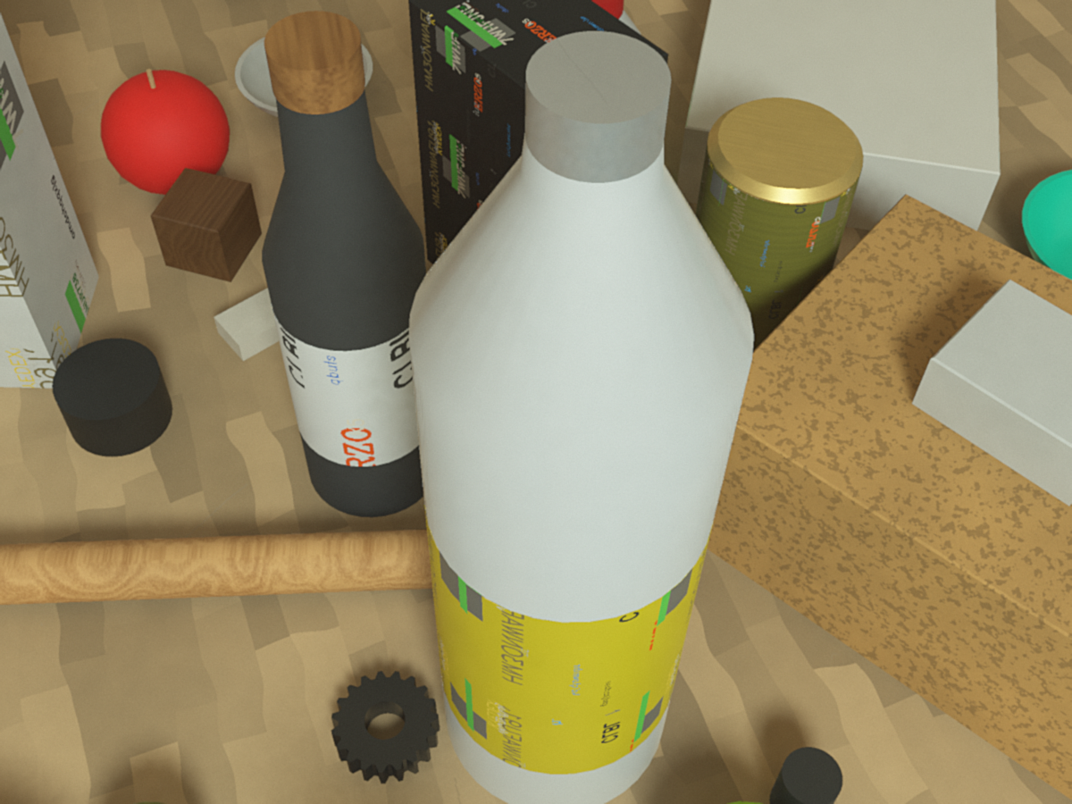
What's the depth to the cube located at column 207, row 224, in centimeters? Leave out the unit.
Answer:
61.8
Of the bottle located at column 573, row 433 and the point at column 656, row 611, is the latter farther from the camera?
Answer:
yep
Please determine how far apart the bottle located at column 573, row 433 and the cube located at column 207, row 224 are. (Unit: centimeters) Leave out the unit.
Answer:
37.8
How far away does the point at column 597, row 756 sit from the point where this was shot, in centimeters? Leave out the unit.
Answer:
44.1
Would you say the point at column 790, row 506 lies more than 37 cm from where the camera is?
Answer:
yep
